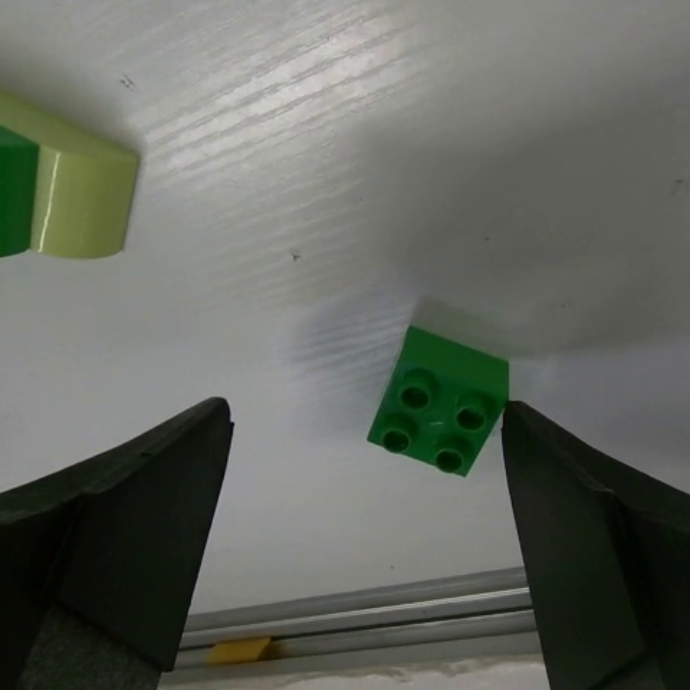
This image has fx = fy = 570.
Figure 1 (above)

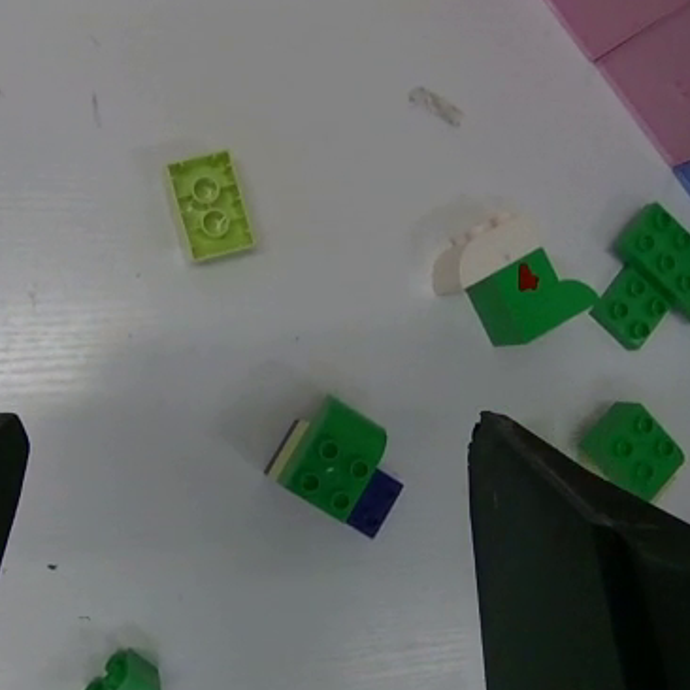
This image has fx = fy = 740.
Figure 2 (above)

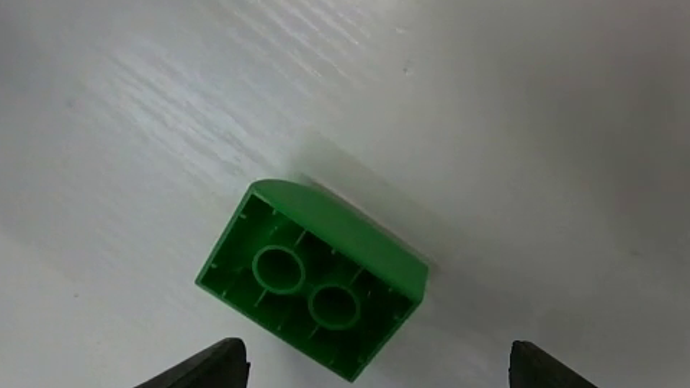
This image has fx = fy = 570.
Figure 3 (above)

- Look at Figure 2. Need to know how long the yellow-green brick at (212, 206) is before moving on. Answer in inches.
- ~1.9 inches
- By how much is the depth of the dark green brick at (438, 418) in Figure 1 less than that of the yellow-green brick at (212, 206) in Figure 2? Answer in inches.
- 7.8 inches
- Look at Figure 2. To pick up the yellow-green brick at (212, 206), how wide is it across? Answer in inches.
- ~1.3 inches
